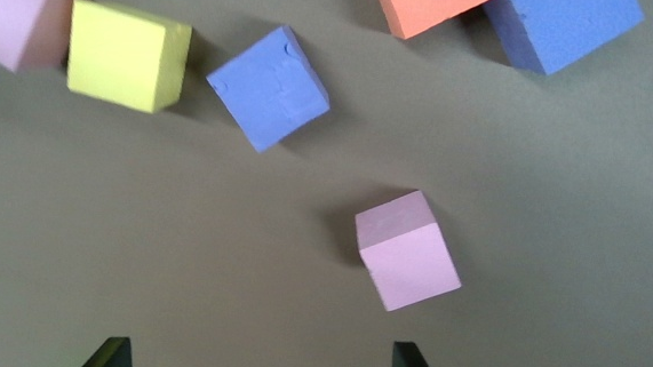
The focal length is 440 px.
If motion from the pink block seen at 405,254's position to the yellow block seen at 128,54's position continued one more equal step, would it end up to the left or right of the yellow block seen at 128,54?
Left
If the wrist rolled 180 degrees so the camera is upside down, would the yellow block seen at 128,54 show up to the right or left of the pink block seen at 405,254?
Right
